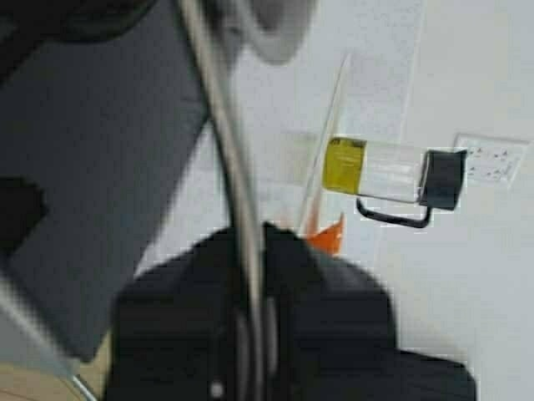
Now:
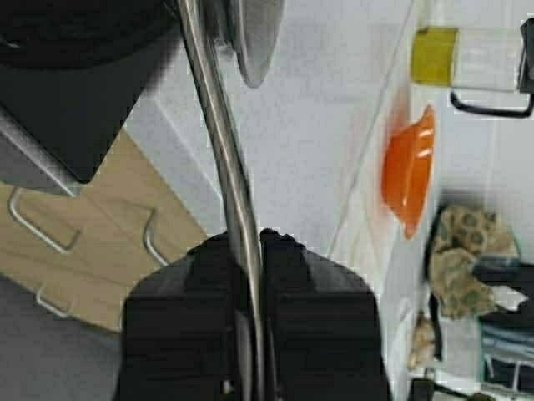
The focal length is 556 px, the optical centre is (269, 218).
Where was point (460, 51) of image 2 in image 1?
[369, 163]
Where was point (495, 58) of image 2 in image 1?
[399, 172]
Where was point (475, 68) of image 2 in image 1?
[381, 180]
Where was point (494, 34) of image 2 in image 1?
[397, 151]
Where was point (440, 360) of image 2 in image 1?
out of view
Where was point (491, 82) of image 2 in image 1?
[394, 193]
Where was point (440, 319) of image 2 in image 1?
out of view
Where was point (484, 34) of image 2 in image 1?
[389, 150]
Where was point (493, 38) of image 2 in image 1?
[397, 155]
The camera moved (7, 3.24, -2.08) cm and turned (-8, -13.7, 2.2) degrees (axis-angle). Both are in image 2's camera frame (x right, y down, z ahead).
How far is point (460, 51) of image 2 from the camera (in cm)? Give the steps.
Same point in image 1: (369, 163)
Lens distortion: small
With the camera's turn undone = (369, 163) rotated by (8, 13.7, -2.2) degrees = (516, 68)
Parallax in x = 516 − 460 = 56 px
Pixels from centre = 516 − 269 = 247 px
Depth = (focal length × move right − pixels from centre × move ahead) / parallax = (556 × 7 − 247 × (-2.08)) / 56 = (3892 − (-513.76)) / 56 = 4405.76 / 56 = 78.7 cm
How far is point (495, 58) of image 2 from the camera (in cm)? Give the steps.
Same point in image 1: (399, 172)
Lens distortion: small
With the camera's turn undone = (399, 172) rotated by (8, 13.7, -2.2) degrees = (552, 76)
Parallax in x = 552 − 495 = 57 px
Pixels from centre = 552 − 269 = 283 px
Depth = (focal length × move right − pixels from centre × move ahead) / parallax = (556 × 7 − 283 × (-2.08)) / 57 = (3892 − (-588.64)) / 57 = 4480.64 / 57 = 78.6 cm
